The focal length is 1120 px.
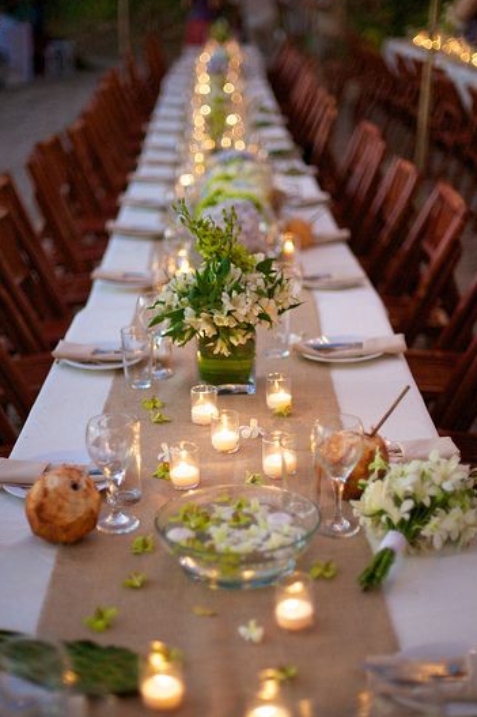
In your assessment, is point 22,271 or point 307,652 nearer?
point 307,652

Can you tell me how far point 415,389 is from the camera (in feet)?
9.13

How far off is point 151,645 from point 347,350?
1.45m

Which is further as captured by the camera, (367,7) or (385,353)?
(367,7)

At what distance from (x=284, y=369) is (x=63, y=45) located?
16032mm

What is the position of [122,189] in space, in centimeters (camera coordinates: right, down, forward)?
(-73, -106, 703)

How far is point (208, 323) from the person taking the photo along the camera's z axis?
103 inches

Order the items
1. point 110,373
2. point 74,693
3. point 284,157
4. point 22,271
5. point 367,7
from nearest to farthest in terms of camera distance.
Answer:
point 74,693 < point 110,373 < point 22,271 < point 284,157 < point 367,7

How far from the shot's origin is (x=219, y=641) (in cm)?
171

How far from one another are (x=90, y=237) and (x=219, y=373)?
4031 mm

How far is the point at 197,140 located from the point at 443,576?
4313 millimetres

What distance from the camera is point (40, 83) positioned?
16905 mm

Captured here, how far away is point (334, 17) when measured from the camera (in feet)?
52.5

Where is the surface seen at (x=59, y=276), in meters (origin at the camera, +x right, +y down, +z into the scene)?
(-0.88, -0.40, 5.45)

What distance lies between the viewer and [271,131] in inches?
291

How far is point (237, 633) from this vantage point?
1726 mm

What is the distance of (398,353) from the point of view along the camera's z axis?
302 cm

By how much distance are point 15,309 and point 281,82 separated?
9085mm

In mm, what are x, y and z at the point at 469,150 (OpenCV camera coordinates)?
(1878, -1690, 9133)

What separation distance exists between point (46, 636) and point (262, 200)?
8.37 ft

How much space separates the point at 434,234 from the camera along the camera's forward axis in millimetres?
4517

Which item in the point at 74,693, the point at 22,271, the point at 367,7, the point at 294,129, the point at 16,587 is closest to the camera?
the point at 74,693
